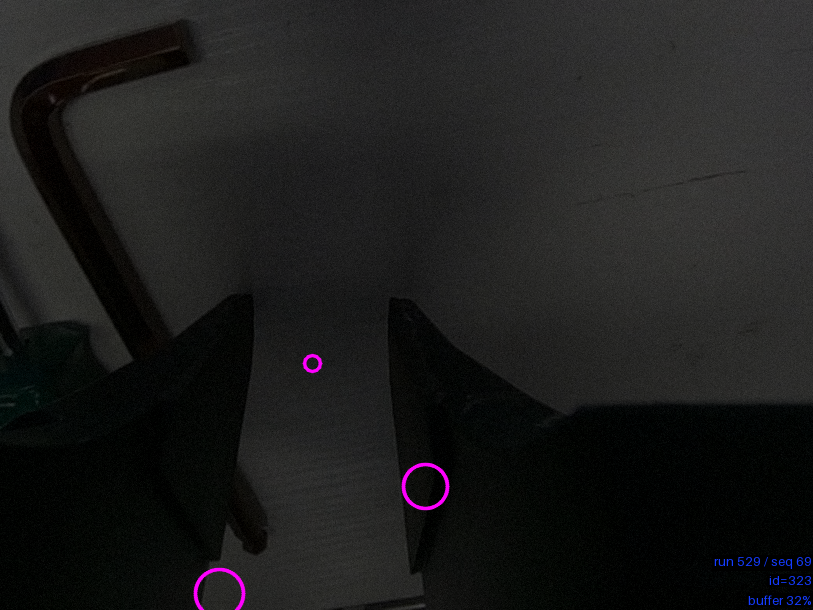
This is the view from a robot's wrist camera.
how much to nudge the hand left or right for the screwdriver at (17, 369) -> left by 2.6 inches
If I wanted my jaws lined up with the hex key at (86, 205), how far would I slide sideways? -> left by 1.9 inches
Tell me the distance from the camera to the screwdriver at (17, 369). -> 5.3 inches
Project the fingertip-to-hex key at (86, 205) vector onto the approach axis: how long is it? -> 0.3 inches
